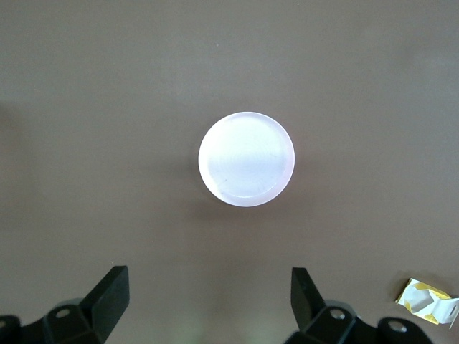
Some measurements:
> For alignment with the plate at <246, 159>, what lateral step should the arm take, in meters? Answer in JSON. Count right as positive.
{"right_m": 0.044}
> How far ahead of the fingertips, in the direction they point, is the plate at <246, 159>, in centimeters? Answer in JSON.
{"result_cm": 39.2}
